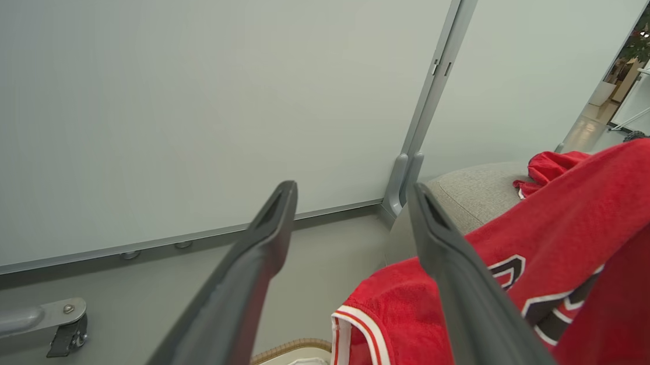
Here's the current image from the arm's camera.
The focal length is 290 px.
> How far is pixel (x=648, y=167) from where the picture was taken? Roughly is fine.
It's roughly 11 centimeters from the lens.
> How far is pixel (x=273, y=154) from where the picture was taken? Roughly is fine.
It's roughly 60 centimeters from the lens.
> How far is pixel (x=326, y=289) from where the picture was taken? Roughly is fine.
It's roughly 66 centimeters from the lens.
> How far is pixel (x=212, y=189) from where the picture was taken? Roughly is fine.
It's roughly 59 centimeters from the lens.
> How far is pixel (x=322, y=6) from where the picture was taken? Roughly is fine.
It's roughly 47 centimeters from the lens.
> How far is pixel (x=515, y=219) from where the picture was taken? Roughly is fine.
It's roughly 15 centimeters from the lens.
